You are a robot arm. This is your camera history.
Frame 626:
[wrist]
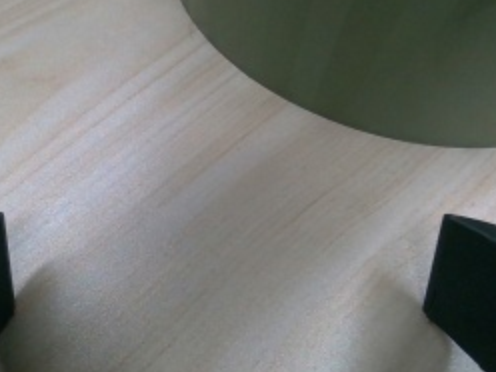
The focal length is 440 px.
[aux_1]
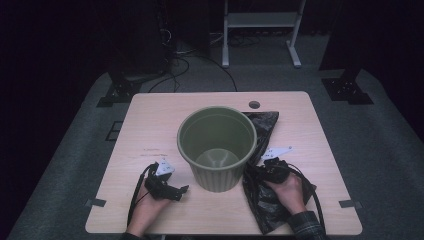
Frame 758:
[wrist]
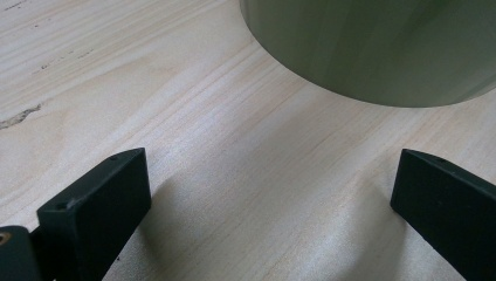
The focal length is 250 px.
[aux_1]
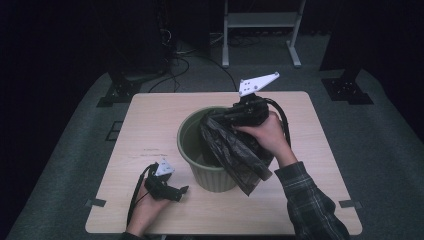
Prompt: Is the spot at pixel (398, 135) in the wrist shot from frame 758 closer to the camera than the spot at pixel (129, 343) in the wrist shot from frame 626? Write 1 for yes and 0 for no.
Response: 0

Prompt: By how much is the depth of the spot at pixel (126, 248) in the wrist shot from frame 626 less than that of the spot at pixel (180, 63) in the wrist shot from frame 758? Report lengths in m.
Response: 0.030 m.

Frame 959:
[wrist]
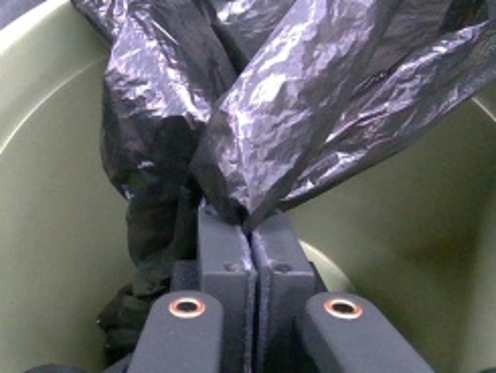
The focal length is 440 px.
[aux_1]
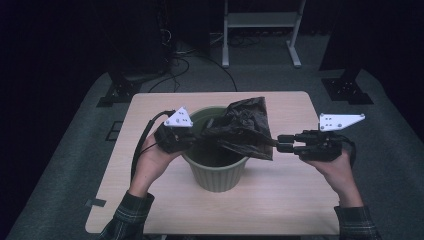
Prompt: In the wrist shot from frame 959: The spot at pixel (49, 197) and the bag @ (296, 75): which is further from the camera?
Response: The spot at pixel (49, 197).

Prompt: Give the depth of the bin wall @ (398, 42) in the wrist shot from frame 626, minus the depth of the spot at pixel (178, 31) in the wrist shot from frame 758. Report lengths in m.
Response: -0.042 m.

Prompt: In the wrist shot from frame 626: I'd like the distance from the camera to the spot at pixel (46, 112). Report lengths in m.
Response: Approximately 0.118 m.

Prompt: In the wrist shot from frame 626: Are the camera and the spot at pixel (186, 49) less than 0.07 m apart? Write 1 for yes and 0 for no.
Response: 0

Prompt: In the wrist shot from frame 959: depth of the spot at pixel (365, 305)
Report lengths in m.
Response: Approximately 0.073 m.

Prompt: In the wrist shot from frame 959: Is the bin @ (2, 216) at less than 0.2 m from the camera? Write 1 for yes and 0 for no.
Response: 1

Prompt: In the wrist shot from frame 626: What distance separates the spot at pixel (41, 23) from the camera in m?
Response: Approximately 0.134 m.

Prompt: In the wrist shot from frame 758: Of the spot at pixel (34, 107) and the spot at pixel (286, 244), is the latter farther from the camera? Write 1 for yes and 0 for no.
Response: 0

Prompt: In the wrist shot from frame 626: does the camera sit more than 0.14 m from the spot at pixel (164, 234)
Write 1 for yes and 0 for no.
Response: 0

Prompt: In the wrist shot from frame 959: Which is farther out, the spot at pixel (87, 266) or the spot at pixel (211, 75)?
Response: The spot at pixel (87, 266).

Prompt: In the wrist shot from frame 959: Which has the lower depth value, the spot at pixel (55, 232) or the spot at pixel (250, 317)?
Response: The spot at pixel (250, 317).

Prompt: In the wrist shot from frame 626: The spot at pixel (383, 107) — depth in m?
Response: Approximately 0.119 m.

